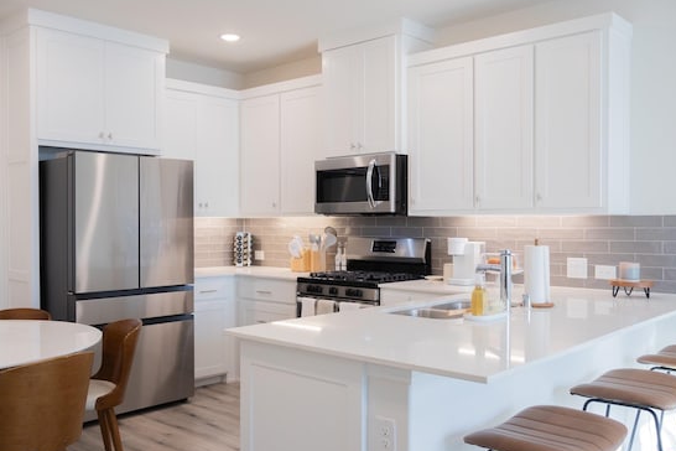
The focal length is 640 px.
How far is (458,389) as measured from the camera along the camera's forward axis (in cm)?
214

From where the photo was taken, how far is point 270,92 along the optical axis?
538 centimetres

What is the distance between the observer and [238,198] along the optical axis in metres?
5.66

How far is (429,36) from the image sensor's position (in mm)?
4570

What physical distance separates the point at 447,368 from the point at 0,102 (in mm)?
3912

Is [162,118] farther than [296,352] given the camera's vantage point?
Yes

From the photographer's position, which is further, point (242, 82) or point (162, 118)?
point (242, 82)

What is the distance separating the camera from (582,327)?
2.46 m

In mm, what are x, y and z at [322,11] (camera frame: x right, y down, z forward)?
(-102, -1409, 4260)

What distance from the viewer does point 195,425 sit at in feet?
13.3

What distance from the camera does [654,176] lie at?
3718mm

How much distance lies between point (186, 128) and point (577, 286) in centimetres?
322

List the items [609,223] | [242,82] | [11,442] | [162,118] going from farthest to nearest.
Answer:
[242,82] > [162,118] > [609,223] > [11,442]

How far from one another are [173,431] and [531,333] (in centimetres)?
250

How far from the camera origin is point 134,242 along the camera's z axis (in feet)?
14.0

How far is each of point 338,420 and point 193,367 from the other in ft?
9.09

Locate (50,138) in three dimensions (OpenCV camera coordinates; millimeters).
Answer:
(-1879, -569, 4196)

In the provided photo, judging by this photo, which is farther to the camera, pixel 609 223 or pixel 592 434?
pixel 609 223

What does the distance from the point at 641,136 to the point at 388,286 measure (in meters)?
1.76

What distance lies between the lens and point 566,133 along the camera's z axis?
372 cm

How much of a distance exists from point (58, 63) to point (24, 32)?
28cm

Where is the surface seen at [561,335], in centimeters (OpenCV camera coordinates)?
(80, 39, 231)

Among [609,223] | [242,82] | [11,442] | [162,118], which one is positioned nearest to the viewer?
[11,442]
